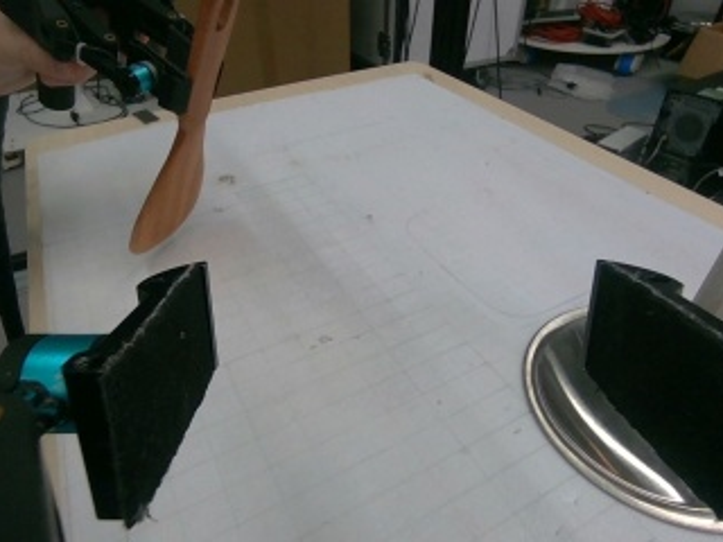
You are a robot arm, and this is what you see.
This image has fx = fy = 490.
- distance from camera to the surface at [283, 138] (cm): 55.9
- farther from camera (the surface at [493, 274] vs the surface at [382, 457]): surface at [493, 274]
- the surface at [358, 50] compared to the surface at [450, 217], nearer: surface at [450, 217]
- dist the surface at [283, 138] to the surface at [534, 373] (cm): 39.0
